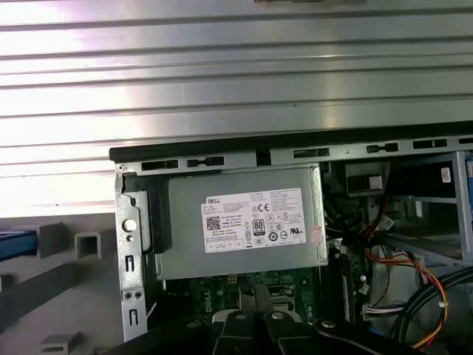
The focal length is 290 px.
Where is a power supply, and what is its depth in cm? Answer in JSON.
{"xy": [244, 221], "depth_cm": 22.3}
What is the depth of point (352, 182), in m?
0.228
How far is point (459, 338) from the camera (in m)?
0.360
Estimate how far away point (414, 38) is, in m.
0.394
